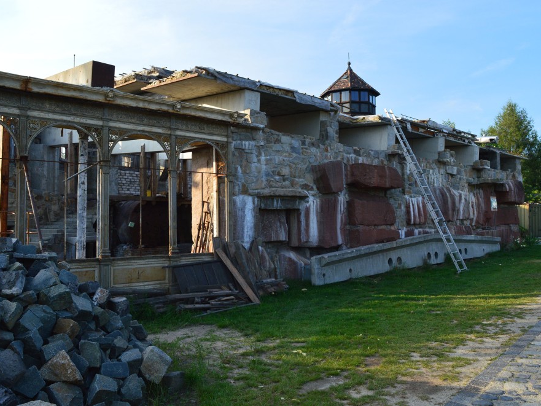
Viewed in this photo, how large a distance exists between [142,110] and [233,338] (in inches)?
169

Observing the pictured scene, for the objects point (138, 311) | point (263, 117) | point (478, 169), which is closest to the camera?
point (138, 311)

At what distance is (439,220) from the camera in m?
15.9

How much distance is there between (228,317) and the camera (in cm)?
833

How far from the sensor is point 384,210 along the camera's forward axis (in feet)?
44.6

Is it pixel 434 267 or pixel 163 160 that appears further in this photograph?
pixel 163 160

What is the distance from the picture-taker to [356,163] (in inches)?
514

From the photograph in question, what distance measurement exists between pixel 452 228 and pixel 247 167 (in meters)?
8.94

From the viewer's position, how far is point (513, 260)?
1611 centimetres

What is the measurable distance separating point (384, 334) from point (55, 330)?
13.8 ft

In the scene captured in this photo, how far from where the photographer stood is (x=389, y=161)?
569 inches

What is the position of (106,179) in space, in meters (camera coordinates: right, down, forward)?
(-2.69, -0.38, 8.69)

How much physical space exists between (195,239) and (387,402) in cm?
711

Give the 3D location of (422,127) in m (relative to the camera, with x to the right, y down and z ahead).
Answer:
(4.68, -2.32, 16.32)

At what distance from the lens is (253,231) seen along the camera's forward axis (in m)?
10.7

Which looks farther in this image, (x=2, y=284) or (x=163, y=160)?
(x=163, y=160)

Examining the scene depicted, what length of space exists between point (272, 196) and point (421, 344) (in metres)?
5.17

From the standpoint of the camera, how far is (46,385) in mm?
4216

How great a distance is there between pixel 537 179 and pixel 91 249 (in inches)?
1494

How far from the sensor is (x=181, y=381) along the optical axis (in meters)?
5.08

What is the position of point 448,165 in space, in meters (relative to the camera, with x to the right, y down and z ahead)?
(5.77, -1.21, 17.20)

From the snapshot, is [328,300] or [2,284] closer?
[2,284]

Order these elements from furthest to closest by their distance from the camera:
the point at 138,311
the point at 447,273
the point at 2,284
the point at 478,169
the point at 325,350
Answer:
the point at 478,169
the point at 447,273
the point at 138,311
the point at 325,350
the point at 2,284
